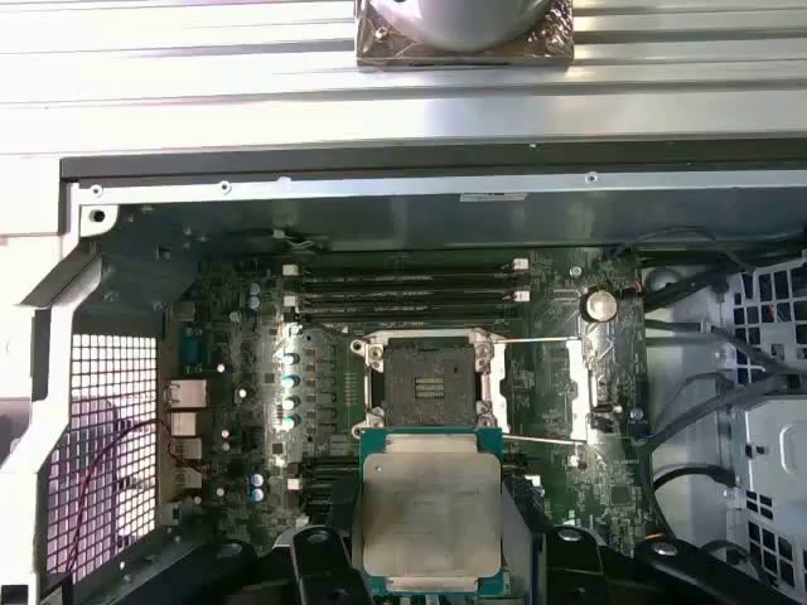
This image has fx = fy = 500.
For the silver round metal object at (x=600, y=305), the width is two centimetres.
